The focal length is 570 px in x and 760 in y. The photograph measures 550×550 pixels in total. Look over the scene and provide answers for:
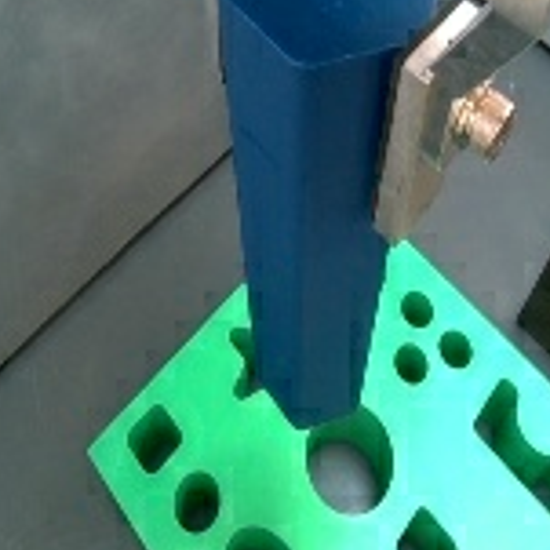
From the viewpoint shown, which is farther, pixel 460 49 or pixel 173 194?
pixel 173 194

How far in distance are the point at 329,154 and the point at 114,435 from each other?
10.11 inches

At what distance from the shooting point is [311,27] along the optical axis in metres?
0.12

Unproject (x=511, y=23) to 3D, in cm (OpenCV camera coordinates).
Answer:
(4.4, -3.5, 10.4)

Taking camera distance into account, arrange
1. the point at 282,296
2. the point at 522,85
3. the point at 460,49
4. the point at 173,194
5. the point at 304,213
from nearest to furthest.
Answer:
the point at 460,49, the point at 304,213, the point at 282,296, the point at 173,194, the point at 522,85

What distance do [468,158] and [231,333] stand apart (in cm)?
26.4

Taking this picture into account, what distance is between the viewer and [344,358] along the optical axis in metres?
0.21

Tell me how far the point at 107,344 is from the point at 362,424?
192 mm

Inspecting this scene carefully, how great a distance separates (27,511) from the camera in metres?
0.38

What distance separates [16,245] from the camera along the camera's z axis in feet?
1.33

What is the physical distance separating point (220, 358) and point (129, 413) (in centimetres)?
6.1

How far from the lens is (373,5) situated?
0.402 feet

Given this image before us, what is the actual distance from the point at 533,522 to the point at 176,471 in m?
0.21

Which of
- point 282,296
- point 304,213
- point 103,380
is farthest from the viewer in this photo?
point 103,380

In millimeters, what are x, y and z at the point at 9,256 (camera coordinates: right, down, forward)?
(-188, -10, 403)

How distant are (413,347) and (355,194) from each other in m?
0.25

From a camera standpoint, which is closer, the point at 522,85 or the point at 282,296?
the point at 282,296

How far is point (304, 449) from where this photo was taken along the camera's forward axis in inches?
13.58

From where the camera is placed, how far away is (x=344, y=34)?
119 mm

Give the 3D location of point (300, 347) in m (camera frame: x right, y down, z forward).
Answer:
(0.009, 0.018, 0.191)

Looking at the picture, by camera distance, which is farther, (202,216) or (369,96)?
(202,216)

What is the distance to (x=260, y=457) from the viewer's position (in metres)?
0.34

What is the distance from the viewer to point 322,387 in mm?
218
